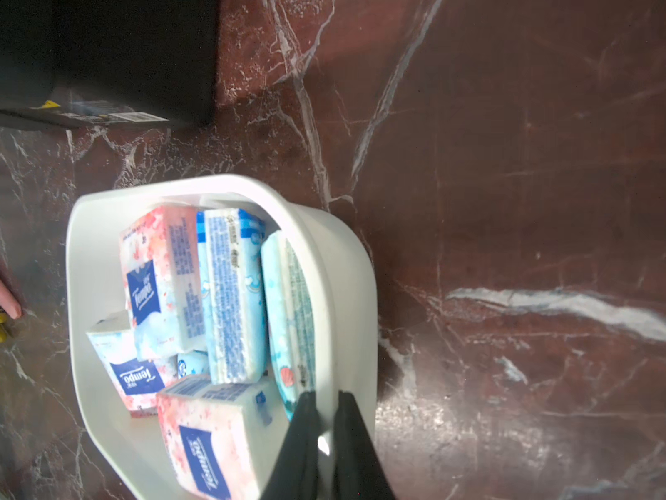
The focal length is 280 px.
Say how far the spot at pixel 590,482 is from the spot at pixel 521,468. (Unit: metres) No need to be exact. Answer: 0.03 m
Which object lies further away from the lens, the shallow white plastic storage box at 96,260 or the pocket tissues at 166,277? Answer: the shallow white plastic storage box
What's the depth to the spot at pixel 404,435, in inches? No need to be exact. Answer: 7 in
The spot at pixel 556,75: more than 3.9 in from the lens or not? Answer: yes
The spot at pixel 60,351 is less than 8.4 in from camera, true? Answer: no
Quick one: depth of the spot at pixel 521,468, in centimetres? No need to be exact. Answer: 15 cm
